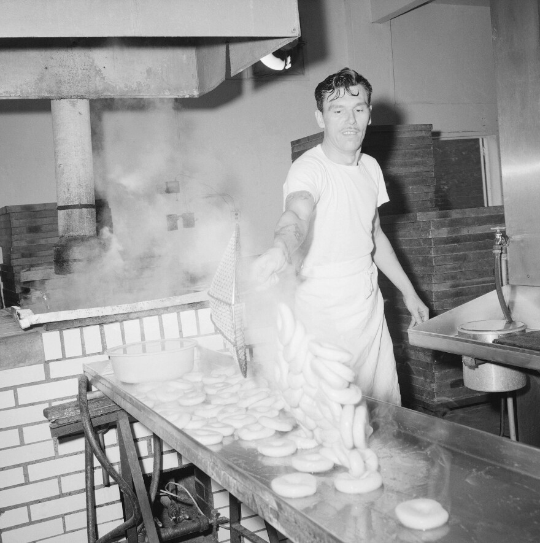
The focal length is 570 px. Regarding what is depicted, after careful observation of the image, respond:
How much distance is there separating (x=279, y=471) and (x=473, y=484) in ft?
1.30

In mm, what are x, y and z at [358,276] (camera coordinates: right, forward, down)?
(352, 2275, 19)

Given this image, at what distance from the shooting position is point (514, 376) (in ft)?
8.84

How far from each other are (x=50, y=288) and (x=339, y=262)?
72.4 inches

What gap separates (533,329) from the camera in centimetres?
267

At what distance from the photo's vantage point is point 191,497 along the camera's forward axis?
273 cm

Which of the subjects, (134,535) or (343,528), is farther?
(134,535)

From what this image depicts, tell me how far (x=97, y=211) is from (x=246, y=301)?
400 centimetres

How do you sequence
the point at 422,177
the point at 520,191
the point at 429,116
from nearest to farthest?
1. the point at 520,191
2. the point at 422,177
3. the point at 429,116

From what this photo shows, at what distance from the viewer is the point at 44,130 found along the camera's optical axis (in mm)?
6473

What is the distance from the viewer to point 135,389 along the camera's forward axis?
6.31 feet

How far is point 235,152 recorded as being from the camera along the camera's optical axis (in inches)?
283

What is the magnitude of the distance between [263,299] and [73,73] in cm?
150

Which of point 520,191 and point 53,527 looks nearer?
point 53,527

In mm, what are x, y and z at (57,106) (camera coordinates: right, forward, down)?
(-1447, 3900, -1123)

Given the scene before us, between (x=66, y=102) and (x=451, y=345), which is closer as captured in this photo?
(x=451, y=345)

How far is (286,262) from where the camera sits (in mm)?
1534

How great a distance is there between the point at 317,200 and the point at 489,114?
23.6 ft

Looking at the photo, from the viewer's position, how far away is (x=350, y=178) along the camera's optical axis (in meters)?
2.28

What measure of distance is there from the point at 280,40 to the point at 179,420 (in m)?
1.39

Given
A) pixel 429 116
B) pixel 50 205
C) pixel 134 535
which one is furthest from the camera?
pixel 429 116

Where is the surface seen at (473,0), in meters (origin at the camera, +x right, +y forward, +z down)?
(2.85, 8.02, -3.79)

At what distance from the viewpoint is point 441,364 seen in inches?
166
